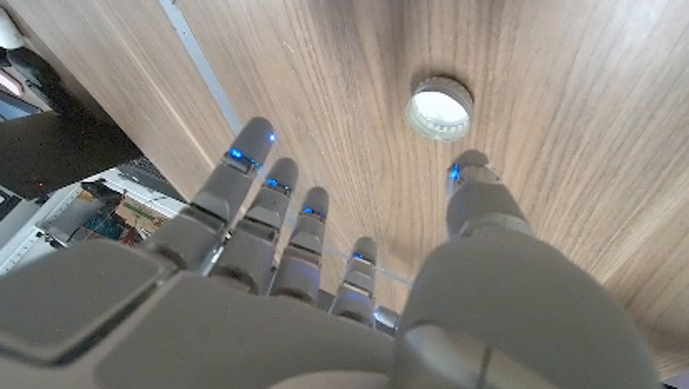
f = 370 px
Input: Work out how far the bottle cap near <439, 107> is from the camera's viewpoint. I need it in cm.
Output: 21.7 cm
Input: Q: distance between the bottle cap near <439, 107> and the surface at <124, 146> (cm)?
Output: 61.7 cm
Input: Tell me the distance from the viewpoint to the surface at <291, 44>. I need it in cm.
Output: 25.8 cm
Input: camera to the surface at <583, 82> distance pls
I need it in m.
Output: 0.177 m
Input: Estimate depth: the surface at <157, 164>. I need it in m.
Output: 0.611 m
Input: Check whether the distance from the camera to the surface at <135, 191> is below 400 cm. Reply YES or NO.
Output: YES
